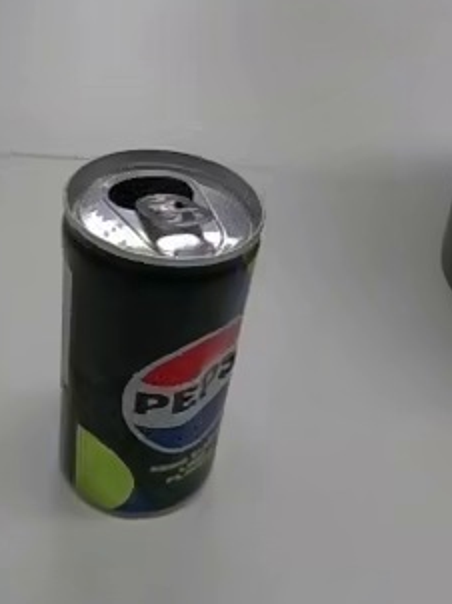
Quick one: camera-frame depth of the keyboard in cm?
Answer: This image doesn't seem to have a keyboard in it.
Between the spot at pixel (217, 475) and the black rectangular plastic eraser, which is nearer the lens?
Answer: The camera can't see the black rectangular plastic eraser from here.
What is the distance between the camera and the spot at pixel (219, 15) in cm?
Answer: The camera is 60.3 centimeters from the spot at pixel (219, 15).
